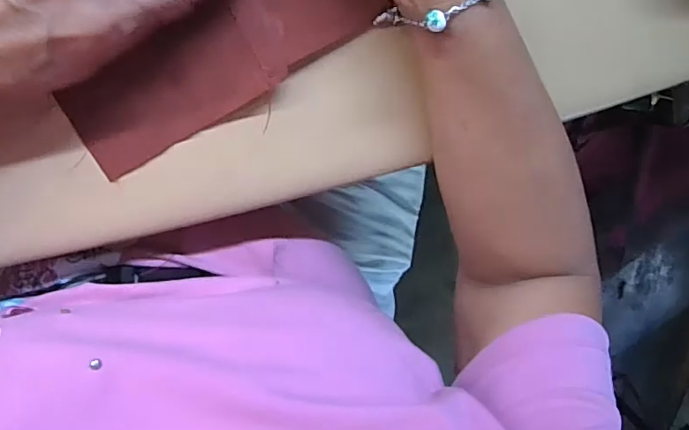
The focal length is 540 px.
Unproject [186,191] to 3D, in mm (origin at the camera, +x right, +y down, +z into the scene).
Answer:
(-71, -10, 234)

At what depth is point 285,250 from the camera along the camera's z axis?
30.3cm

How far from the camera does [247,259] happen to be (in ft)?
0.951

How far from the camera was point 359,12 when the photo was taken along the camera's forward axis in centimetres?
23.7

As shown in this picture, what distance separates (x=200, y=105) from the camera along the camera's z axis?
0.221 metres

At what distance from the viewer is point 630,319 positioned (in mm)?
1780

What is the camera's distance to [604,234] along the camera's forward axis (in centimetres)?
83.2

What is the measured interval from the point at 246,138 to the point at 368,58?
0.069 m

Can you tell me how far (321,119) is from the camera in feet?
0.816

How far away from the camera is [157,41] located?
201 millimetres

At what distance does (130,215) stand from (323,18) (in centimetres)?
12.4

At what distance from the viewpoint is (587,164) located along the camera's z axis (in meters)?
0.782

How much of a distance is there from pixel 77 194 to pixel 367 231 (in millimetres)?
245

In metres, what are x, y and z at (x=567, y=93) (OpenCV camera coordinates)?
(0.136, -0.065, 0.297)

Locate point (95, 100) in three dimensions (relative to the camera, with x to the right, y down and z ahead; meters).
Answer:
(-0.102, -0.047, 0.203)
